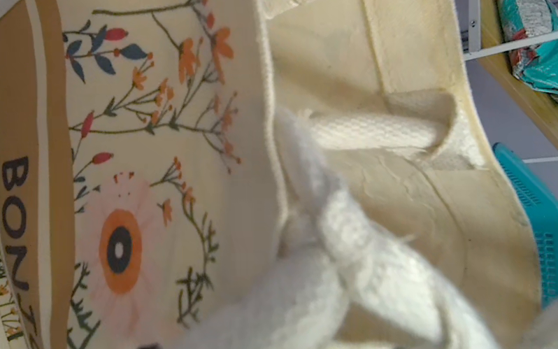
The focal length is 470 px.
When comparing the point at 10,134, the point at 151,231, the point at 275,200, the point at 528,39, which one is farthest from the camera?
the point at 528,39

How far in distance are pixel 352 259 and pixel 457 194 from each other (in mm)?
152

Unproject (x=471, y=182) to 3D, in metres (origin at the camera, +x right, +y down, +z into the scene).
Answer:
(0.078, 0.001, 0.225)

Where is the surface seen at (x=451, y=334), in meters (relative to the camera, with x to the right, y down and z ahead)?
(0.032, 0.028, 0.107)

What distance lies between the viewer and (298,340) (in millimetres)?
83

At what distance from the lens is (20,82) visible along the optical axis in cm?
17.6

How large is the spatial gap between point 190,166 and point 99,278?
0.204 feet

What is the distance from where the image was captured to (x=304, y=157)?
0.099m

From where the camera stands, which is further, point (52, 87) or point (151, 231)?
point (52, 87)

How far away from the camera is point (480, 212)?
0.233 meters

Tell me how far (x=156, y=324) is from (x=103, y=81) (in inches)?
2.89

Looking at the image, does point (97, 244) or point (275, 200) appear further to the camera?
point (97, 244)

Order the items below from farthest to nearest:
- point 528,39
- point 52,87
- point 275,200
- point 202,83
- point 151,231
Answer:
point 528,39, point 52,87, point 151,231, point 202,83, point 275,200

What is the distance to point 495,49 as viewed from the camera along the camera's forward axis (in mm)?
579

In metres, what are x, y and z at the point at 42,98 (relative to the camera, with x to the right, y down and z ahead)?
(-0.092, -0.027, 0.169)

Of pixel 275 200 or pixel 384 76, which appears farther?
pixel 384 76

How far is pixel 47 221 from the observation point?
0.586ft

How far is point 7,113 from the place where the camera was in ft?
0.614

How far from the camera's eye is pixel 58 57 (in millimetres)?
158

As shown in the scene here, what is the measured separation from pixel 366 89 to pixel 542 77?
21.91 inches

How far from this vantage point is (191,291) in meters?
0.129

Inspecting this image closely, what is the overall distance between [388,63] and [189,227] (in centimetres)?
10.7

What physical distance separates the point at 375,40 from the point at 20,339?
304mm
